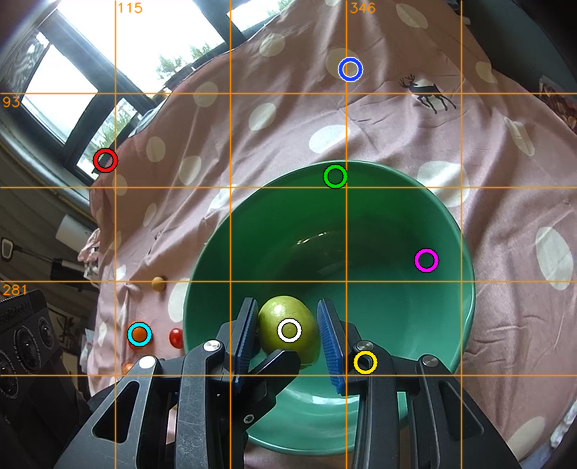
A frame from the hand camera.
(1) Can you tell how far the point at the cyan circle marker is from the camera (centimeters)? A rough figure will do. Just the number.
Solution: 28
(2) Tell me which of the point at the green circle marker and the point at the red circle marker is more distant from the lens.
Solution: point at the red circle marker
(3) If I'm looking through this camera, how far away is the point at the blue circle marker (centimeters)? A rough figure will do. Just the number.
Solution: 30
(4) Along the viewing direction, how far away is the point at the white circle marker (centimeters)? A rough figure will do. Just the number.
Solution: 10
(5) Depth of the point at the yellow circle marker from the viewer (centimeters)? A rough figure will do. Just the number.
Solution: 7
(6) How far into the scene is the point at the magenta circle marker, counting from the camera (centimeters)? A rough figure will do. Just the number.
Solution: 14
